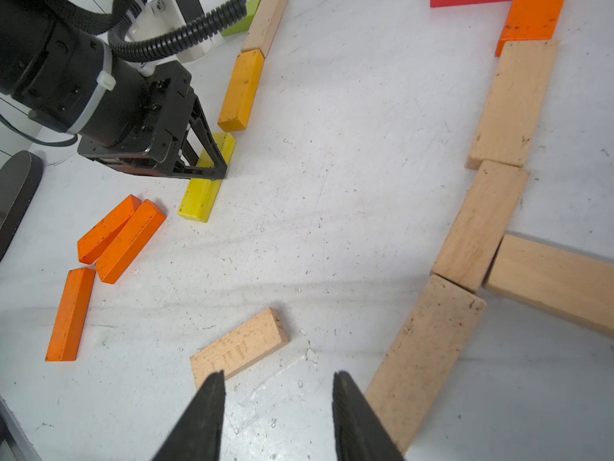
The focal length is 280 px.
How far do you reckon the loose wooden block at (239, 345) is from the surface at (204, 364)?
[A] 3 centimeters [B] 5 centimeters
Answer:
[A]
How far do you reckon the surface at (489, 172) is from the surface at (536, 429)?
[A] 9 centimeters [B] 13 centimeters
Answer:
[B]
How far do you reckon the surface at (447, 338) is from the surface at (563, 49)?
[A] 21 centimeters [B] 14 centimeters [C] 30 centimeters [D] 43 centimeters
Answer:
[A]
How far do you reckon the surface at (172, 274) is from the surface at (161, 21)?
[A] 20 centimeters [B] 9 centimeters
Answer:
[A]
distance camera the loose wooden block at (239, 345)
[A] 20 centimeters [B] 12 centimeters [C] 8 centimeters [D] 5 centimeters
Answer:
[A]
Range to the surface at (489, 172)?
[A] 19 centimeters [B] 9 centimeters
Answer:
[A]
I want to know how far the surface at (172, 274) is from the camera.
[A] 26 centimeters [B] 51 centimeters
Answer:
[A]
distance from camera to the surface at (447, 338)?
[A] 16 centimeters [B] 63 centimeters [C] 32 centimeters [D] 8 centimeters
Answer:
[A]
